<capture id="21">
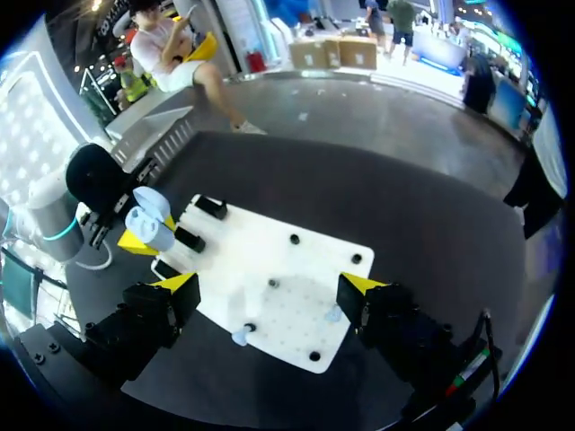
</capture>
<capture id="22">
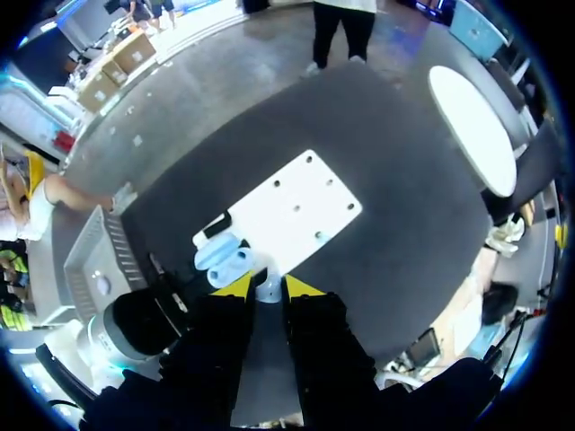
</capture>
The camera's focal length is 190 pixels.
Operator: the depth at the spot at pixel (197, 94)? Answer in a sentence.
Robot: The depth at the spot at pixel (197, 94) is 136.8 cm.
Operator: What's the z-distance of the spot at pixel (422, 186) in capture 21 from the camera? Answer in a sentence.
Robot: The image puts the spot at pixel (422, 186) in capture 21 at a depth of 23.1 cm.
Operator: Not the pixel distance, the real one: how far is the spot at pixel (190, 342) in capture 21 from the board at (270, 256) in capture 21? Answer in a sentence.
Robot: The distance of the spot at pixel (190, 342) in capture 21 from the board at (270, 256) in capture 21 is about 16.9 cm.
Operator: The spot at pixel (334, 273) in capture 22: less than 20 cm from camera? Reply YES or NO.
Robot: NO.
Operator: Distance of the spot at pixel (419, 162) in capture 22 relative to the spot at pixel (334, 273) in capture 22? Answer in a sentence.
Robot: Measured in 3D, the distance from the spot at pixel (334, 273) in capture 22 to the spot at pixel (419, 162) in capture 22 is 31.6 cm.
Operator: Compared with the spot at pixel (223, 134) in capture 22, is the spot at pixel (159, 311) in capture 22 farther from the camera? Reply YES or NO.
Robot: NO.
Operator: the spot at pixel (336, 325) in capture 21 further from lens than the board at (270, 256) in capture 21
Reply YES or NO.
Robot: NO.
